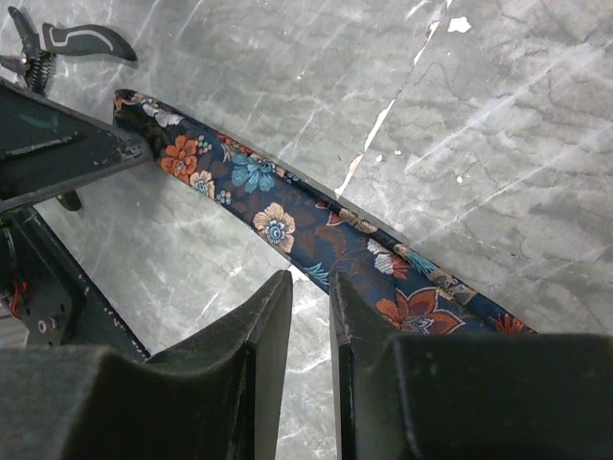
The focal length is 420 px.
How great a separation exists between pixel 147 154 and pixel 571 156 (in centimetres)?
21.5

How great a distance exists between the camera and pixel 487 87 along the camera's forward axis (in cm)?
15.5

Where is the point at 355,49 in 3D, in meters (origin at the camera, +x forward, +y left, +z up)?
(0.184, -0.022, 0.081)

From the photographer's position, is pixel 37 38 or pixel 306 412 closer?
pixel 306 412

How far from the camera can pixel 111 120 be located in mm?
289

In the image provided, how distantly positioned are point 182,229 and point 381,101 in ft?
0.47

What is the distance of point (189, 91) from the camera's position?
245 mm

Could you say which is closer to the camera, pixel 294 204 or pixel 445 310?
pixel 445 310

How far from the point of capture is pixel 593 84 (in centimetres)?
13.6

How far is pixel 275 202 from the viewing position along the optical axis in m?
0.20

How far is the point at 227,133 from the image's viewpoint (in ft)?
0.76

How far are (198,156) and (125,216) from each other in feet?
0.30

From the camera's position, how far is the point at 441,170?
16.8 centimetres

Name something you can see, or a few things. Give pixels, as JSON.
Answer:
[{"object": "tie", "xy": [277, 206]}]

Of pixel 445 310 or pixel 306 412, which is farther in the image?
pixel 306 412

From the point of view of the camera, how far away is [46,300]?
1.097 feet

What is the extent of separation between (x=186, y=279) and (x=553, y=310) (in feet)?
0.65

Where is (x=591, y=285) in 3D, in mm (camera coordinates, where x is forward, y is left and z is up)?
(141, -101, -19)
